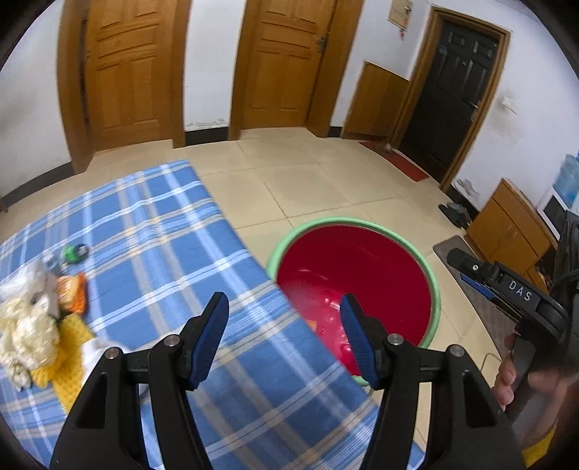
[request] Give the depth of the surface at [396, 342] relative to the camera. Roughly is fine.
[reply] 72 mm.
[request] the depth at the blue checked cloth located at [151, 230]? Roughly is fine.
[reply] 239 mm.
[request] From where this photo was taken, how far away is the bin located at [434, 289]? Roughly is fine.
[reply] 260 mm.
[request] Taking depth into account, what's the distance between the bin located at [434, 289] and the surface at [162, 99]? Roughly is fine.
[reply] 1946 mm.
